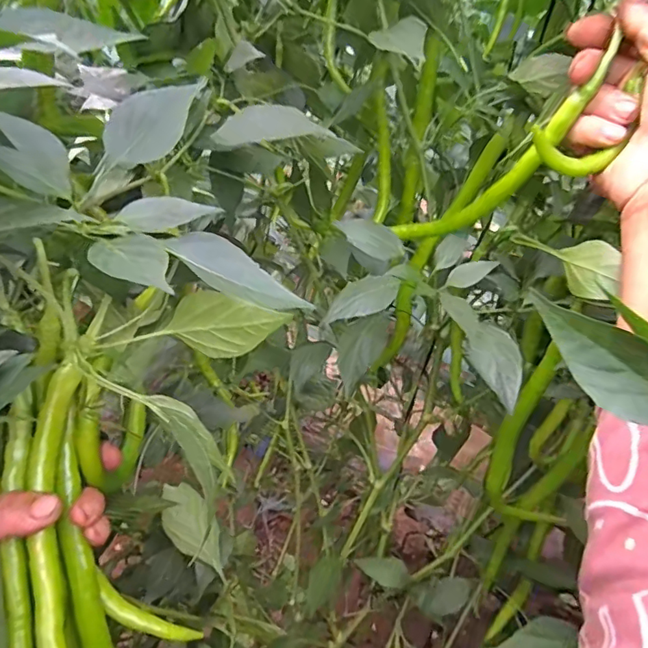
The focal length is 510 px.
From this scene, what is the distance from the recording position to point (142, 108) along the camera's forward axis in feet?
0.78

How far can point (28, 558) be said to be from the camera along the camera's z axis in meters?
0.26

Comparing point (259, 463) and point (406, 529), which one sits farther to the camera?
point (406, 529)

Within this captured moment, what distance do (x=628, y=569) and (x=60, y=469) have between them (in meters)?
0.28

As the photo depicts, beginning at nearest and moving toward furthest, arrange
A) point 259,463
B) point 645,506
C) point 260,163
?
point 645,506
point 260,163
point 259,463

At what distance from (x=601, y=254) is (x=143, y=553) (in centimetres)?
43.4

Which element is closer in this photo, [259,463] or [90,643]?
[90,643]

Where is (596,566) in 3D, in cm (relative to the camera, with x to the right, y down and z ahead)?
(12.1, 10.8, 22.7)

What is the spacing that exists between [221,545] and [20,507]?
0.19m

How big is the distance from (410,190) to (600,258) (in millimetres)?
219

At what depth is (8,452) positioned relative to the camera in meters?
0.28

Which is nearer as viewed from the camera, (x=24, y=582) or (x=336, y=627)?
(x=24, y=582)

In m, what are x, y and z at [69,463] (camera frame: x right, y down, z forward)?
(-0.144, 0.079, 0.289)

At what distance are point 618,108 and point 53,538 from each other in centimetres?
38.2

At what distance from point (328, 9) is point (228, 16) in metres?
0.10

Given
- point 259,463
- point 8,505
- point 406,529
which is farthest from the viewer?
point 406,529

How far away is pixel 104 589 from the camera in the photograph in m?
0.29

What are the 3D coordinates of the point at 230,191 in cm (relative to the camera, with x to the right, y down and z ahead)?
(-7.8, -11.1, 42.8)

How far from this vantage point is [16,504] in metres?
0.26

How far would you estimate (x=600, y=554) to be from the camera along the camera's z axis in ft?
0.74

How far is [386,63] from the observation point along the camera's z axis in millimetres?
425

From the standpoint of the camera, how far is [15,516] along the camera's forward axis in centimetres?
25.4

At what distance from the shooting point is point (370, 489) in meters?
0.59
